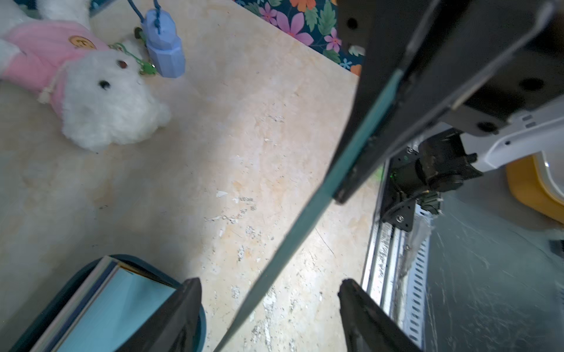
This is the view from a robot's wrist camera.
Prompt: To get the tool pointing straight at the plush rabbit at pixel 100,100, which way do I go and by how much? [m]
Response: 0.230 m left / 0.055 m up

Prompt: lateral delta fingertips to the light-blue envelope at pixel 122,304
[m]
Response: 0.160 m left

Prompt: How far away from the viewer does the plush rabbit at pixel 100,100 sit? [m]
Response: 0.262 m

Prompt: Need depth of the light-blue envelope at pixel 122,304 from the camera. [m]
Response: 0.209 m

